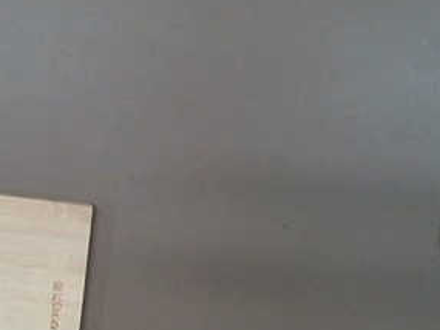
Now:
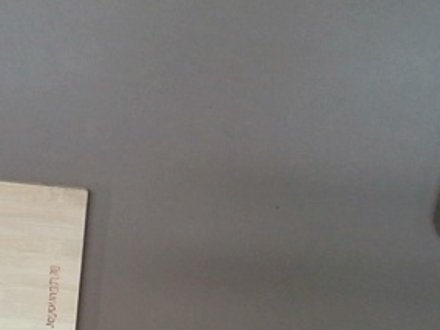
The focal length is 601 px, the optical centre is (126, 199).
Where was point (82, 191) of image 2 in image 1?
[87, 207]
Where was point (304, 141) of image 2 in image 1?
[313, 159]
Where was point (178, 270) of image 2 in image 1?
[183, 288]
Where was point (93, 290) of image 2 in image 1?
[96, 307]
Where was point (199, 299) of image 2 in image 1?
[204, 318]
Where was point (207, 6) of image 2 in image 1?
[217, 22]
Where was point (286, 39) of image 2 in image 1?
[296, 56]
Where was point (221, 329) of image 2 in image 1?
out of view
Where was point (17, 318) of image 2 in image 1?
out of view
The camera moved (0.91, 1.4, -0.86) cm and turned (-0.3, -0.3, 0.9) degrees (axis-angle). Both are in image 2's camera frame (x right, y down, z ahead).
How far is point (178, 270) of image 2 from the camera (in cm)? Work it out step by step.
Match in image 1: (183, 288)
Lens distortion: small
Corrected for the turn = (183, 288) rotated by (0.3, 0.3, -0.9) degrees = (187, 284)
Shift in y = 284 - 270 = 14 px
Pixels from centre = 284 - 199 = 85 px
Depth = (focal length * move down - pixels from centre * move ahead) / shift = (601 * 1.4 - 85 * (-0.86)) / 14 = (841.4 - (-73.1)) / 14 = 914.5 / 14 = 65.3 cm
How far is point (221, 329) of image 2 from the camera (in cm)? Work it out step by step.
Match in image 1: out of view, so can't triangulate
Depth by eye ~ 65.8 cm
